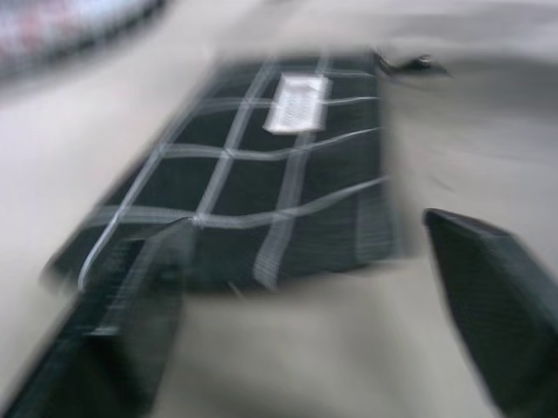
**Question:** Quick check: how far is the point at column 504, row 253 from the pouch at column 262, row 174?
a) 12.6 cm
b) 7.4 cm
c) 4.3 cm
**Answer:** a) 12.6 cm

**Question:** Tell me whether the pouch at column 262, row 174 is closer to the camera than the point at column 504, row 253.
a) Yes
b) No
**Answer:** b) No

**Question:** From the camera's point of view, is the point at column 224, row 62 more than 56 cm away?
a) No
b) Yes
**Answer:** a) No

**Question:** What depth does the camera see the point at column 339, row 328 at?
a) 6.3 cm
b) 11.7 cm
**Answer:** b) 11.7 cm

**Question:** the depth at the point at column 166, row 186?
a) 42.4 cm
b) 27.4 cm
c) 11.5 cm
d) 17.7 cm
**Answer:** d) 17.7 cm

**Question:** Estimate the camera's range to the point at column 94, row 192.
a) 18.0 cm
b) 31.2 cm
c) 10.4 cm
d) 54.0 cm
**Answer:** a) 18.0 cm

